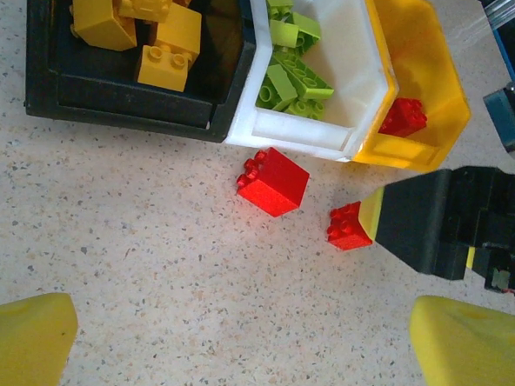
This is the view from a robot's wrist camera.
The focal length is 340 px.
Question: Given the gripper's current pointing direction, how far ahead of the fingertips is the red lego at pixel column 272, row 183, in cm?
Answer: 14.7 cm.

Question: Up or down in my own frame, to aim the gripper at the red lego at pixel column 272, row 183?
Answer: Down.

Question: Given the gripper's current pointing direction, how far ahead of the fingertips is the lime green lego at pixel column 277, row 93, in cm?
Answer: 20.7 cm.

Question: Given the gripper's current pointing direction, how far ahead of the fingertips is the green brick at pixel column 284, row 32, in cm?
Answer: 25.8 cm.

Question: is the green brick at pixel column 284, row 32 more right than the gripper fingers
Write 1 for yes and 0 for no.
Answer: 1

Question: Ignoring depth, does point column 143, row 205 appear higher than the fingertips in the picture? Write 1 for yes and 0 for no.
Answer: 1.

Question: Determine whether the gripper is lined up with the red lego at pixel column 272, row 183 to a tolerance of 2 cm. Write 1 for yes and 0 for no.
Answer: 0

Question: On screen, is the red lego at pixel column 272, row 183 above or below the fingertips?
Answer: Above.

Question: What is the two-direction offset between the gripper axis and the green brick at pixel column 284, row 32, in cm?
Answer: Right by 3.5 cm; up by 6.0 cm.

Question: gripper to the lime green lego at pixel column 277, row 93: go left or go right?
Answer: Right.

